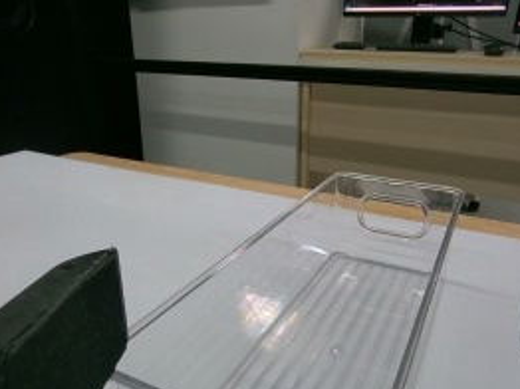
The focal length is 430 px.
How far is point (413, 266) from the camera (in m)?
0.354
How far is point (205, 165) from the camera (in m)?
1.805
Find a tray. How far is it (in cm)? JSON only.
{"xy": [272, 358], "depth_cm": 25.2}
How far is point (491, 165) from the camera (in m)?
1.356
